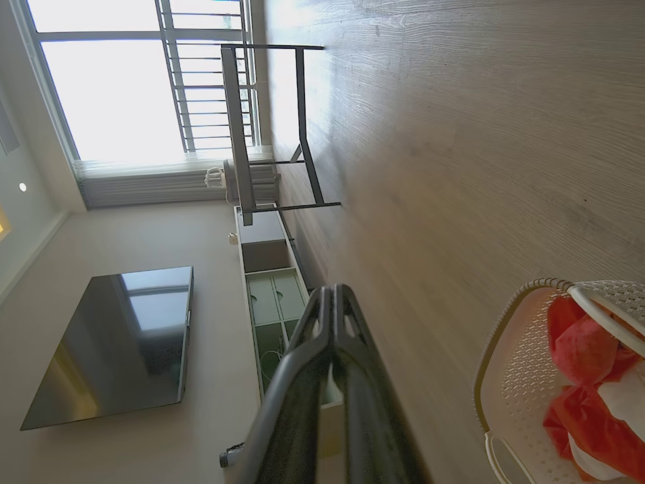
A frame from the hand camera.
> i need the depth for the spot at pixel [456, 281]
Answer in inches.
Roughly 33.4 inches.
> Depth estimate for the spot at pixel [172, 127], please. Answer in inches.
Roughly 136.7 inches.
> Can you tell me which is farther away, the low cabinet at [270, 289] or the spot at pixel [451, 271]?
The low cabinet at [270, 289].
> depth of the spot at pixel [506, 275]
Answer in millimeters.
Roughly 662 millimeters.
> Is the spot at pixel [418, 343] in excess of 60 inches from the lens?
No.
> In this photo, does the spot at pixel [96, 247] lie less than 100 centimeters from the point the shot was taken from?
No.
